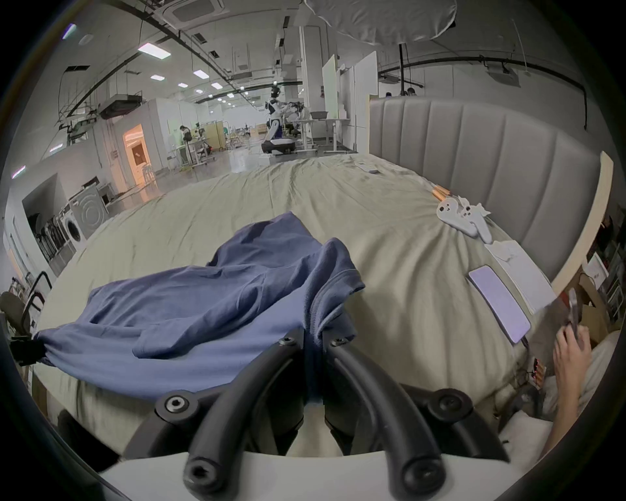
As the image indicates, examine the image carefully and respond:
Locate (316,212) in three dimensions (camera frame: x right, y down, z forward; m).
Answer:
(0.007, -0.096, 0.456)

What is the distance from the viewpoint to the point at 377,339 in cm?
20.6

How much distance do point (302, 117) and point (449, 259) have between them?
4.29 m

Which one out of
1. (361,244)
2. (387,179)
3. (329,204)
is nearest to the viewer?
(361,244)

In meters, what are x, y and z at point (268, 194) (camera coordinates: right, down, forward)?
(-0.148, -0.185, 0.578)

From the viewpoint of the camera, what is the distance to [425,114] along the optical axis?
1.630ft

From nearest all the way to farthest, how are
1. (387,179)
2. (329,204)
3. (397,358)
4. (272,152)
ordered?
(397,358) → (329,204) → (387,179) → (272,152)

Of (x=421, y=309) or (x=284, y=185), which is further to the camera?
(x=284, y=185)

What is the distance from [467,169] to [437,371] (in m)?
0.60

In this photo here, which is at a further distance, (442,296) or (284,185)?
(284,185)

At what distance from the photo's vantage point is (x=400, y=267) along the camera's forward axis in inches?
11.54

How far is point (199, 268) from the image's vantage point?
0.29 m

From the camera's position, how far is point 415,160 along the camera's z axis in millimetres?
652

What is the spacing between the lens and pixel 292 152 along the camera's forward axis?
3587 mm

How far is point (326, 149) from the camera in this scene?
370.5 centimetres

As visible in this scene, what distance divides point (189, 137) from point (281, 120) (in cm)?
354.0

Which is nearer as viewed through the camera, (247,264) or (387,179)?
(247,264)

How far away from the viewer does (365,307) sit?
0.800ft

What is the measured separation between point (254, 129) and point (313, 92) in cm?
256.3

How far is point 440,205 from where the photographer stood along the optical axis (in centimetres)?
41.4

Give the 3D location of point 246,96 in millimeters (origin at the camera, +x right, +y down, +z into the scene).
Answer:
(-2391, -5501, 4816)

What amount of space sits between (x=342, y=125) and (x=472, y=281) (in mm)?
4309

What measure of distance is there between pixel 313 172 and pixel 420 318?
683 millimetres
